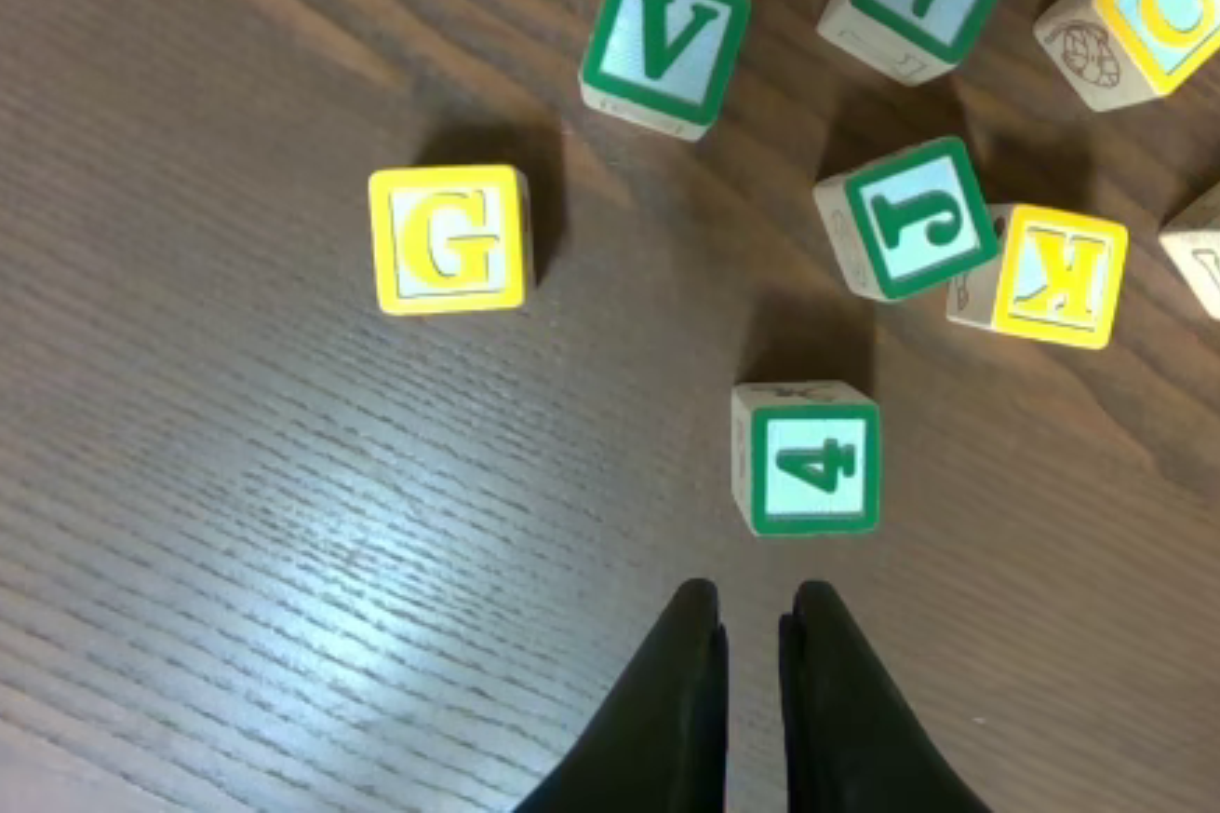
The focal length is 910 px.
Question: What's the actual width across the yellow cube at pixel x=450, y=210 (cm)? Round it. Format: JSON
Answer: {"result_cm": 3}

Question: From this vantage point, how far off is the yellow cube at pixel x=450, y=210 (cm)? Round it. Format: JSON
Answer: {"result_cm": 19}

